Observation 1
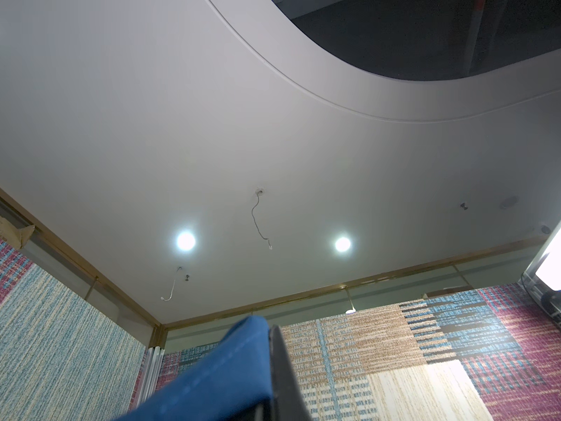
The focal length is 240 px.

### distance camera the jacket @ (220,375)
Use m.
I'd estimate 0.07 m.

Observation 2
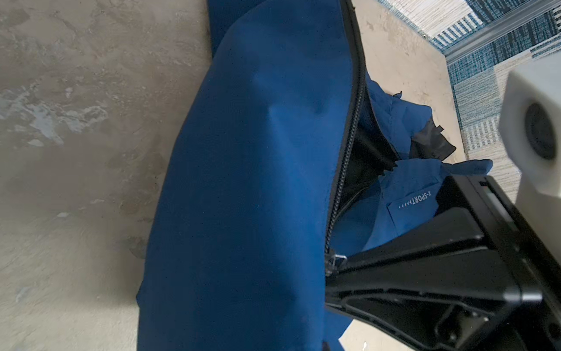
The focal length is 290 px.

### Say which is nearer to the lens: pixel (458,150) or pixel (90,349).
Going with pixel (90,349).

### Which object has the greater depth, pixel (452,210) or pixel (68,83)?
It's pixel (68,83).

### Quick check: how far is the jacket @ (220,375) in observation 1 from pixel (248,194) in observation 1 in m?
Roughly 1.71 m in a straight line.

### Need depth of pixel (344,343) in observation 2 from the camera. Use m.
0.36 m, roughly.

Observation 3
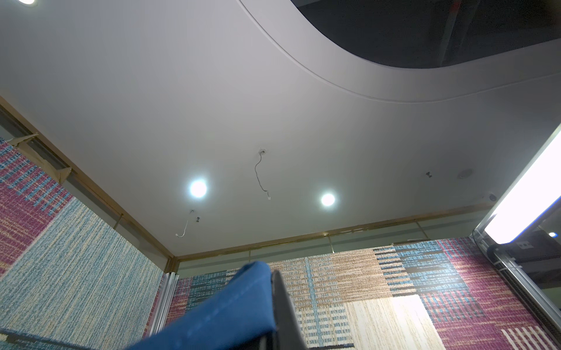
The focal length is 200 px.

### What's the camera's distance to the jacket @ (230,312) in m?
0.06 m or so.

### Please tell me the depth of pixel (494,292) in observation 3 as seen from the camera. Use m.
Somewhere near 0.51 m.

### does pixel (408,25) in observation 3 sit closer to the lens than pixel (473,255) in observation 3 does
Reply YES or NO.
NO

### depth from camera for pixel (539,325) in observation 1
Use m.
Roughly 0.56 m from the viewpoint.

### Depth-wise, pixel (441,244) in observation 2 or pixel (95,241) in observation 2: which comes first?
Going with pixel (441,244) in observation 2.

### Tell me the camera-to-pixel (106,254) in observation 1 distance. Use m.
Approximately 1.99 m.

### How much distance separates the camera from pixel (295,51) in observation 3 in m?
It's about 1.29 m away.

